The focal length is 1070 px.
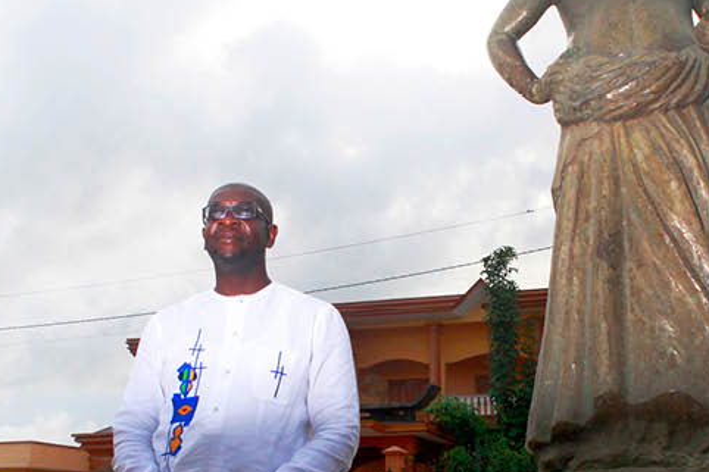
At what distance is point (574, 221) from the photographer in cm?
325

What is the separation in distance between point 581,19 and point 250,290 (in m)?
1.43

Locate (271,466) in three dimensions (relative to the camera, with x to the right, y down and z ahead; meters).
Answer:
(-0.21, 0.58, 2.65)

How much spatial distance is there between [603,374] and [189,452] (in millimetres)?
1201

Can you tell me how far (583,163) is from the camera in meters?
3.27

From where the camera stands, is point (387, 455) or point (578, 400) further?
point (387, 455)

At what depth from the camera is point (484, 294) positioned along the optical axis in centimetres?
1993

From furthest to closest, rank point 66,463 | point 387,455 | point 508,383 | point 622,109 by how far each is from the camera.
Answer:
1. point 66,463
2. point 508,383
3. point 387,455
4. point 622,109

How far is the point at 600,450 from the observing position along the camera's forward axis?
3005 mm

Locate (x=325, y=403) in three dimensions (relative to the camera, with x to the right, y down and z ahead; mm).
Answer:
(-71, 422, 2669)

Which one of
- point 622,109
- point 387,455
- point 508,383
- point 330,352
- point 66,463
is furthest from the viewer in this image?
point 66,463

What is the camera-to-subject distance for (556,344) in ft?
10.5

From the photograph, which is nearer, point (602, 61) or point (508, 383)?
point (602, 61)

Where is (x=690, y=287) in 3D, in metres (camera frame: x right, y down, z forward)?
(0.96, 0.15, 3.03)

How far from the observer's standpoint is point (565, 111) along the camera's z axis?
3.37m

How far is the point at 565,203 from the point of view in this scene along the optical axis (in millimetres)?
3291

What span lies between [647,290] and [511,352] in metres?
16.0

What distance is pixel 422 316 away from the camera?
20453 millimetres

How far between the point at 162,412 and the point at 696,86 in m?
1.84

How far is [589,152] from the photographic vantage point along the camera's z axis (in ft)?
10.7

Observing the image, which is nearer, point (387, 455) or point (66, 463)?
point (387, 455)

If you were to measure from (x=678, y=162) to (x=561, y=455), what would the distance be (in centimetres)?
93

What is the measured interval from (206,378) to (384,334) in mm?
18202
